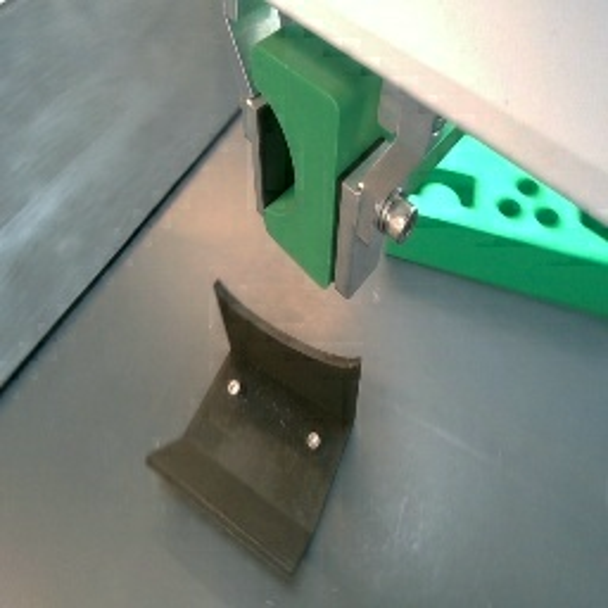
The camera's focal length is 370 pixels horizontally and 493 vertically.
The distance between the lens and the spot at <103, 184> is 40cm.
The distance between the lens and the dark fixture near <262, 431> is 30cm.
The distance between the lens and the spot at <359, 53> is 8cm.
